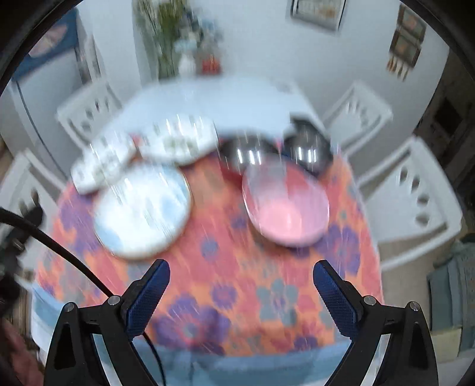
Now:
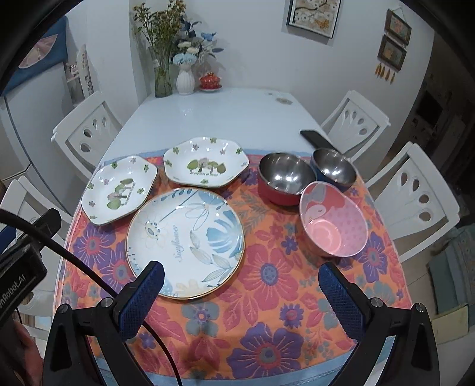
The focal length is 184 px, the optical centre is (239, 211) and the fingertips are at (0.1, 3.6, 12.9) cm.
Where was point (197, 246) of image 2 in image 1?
[150, 214]
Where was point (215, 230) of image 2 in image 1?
[169, 201]
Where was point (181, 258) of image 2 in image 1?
[136, 223]
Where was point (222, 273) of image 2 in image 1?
[164, 240]
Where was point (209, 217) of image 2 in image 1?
[165, 189]
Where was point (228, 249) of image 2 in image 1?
[173, 219]
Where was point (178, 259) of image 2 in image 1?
[133, 224]
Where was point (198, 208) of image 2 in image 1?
[160, 181]
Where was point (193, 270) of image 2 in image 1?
[142, 235]
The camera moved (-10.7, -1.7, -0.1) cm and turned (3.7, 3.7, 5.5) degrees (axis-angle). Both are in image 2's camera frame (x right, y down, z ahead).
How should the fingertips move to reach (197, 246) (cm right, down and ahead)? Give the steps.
Same point in image 1: (150, 214)
Lens distortion: too large to triangulate
Estimated depth ≈ 29.4 cm
Right of the camera ≈ -6.9 cm
Down from the camera ≈ 5.8 cm
From the fingertips = (right, down, depth) − fingertips = (-6.9, 5.8, 29.4) − (0.1, 3.6, 12.9) = (-7.0, 2.2, 16.5) cm
Would the fingertips close on that exact spot? no
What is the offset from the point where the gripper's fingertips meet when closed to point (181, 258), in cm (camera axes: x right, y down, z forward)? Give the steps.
Same point in image 1: (136, 223)
Lens distortion: too large to triangulate
Estimated depth ≈ 27.9 cm
Right of the camera ≈ -9.3 cm
Down from the camera ≈ 7.6 cm
From the fingertips = (right, down, depth) − fingertips = (-9.3, 7.6, 27.9) − (0.1, 3.6, 12.9) = (-9.4, 4.0, 15.0) cm
Would the fingertips close on that exact spot? no
